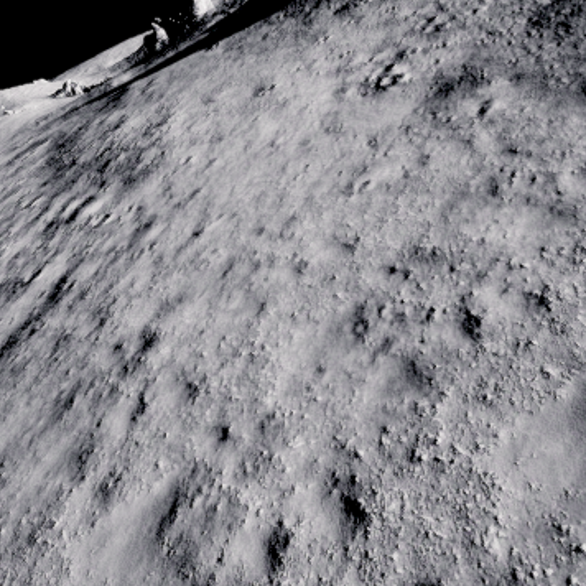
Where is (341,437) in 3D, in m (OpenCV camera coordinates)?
(0.69, 2.01, 7.05)

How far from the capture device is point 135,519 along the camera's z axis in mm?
7457

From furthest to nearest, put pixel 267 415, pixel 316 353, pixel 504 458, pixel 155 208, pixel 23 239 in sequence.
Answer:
pixel 23 239 → pixel 155 208 → pixel 316 353 → pixel 267 415 → pixel 504 458

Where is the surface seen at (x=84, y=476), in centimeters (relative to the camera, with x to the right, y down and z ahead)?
(-328, 298, 860)

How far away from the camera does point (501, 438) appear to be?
5.96 metres

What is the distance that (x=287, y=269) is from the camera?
1099cm

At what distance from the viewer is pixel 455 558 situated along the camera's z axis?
16.7ft

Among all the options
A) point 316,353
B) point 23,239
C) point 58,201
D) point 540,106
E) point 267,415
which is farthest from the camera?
point 58,201

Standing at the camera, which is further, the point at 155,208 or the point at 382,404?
the point at 155,208

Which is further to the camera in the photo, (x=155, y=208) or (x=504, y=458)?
(x=155, y=208)

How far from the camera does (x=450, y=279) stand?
872 centimetres

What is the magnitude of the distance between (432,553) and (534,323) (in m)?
3.63

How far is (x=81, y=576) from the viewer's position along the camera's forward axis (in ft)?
23.1

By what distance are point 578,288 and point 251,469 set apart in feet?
17.8

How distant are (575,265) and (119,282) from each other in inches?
407

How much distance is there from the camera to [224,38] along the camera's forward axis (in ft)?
107

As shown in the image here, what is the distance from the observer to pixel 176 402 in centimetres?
912

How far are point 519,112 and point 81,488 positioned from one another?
1192 cm

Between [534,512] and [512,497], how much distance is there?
28cm

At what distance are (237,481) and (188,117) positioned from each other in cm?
1819

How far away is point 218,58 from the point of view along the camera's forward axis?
2889cm

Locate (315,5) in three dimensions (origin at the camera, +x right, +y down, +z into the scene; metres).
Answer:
(1.36, -14.35, 28.60)

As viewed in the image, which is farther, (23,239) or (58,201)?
(58,201)
